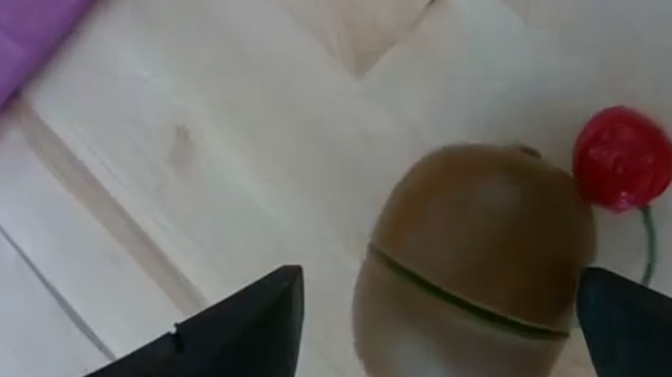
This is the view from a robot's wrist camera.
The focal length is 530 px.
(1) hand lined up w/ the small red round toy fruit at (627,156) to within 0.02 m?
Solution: no
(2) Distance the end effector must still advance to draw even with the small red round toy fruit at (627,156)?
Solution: 0.023 m
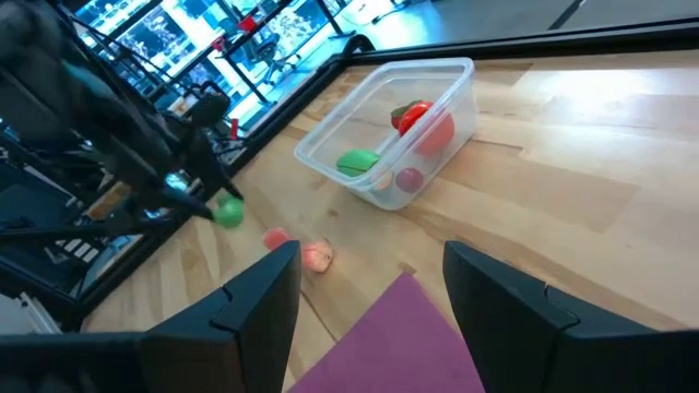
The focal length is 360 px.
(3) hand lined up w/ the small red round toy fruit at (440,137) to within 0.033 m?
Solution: no
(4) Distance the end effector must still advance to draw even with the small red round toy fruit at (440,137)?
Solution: 0.220 m
